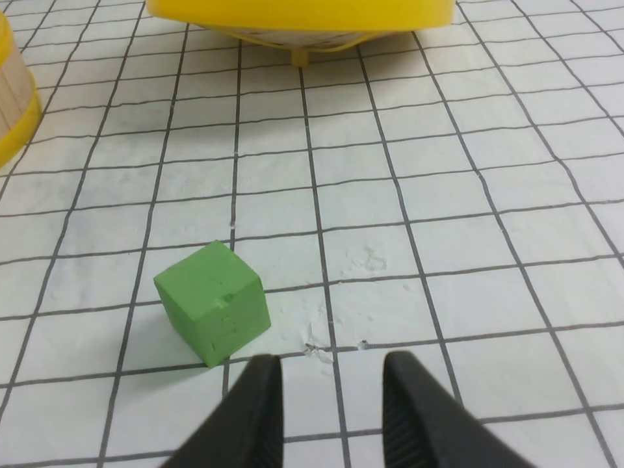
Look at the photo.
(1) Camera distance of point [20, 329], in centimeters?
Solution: 28.8 cm
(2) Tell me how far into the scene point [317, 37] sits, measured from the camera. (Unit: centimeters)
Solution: 38.7 cm
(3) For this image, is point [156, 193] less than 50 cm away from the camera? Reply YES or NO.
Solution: YES
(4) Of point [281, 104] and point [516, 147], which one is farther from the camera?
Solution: point [281, 104]
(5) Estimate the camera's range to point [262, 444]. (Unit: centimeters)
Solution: 9.2 cm
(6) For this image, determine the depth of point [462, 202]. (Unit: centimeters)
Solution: 33.3 cm
